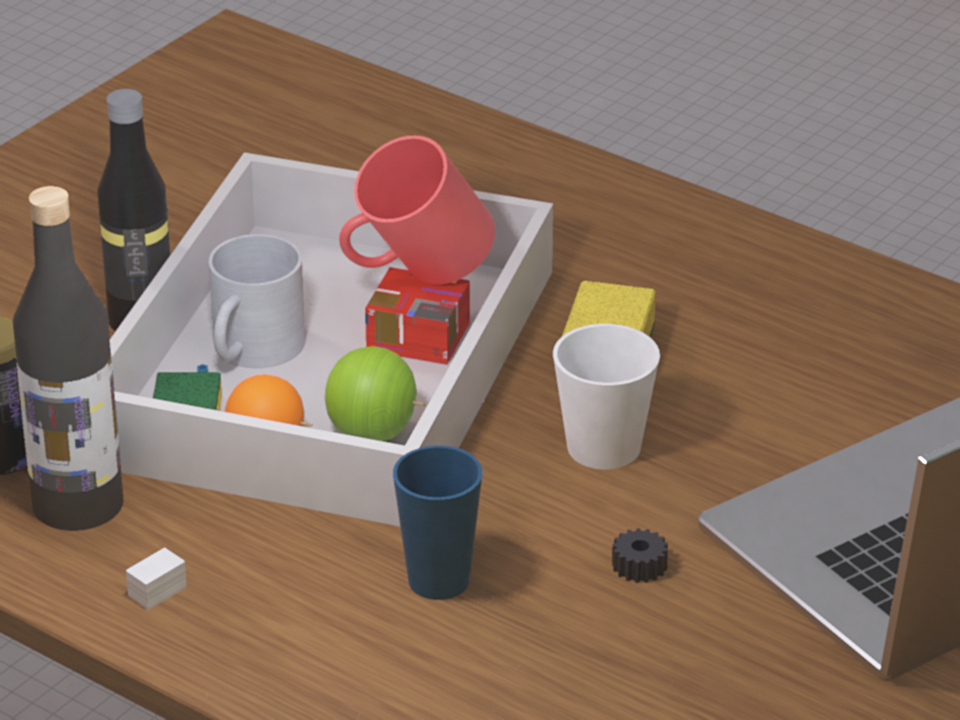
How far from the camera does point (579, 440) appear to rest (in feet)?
8.664

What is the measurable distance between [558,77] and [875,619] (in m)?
2.279

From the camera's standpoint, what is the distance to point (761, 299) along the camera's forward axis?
2861 millimetres

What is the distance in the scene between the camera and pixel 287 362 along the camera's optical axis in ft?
9.110

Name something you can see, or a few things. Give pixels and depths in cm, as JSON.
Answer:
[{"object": "bottle", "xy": [66, 380], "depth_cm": 249.9}, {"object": "mug", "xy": [257, 301], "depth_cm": 272.8}]

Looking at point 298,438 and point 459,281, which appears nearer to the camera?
point 298,438

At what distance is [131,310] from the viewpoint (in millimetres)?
2716

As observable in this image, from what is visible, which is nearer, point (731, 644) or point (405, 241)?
point (731, 644)

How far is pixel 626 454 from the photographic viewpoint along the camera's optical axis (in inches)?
104.26

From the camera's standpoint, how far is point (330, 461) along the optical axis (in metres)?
2.574

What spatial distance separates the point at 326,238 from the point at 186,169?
0.190 m

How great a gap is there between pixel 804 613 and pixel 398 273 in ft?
1.757

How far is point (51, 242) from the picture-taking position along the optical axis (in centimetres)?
245.1

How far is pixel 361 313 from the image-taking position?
2839 mm

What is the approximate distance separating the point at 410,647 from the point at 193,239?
51.9 centimetres

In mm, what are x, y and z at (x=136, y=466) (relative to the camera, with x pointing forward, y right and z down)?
(2642, -289, 90)

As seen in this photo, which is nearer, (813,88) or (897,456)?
(897,456)

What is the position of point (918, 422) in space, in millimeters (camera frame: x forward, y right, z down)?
(2686, 375, 53)
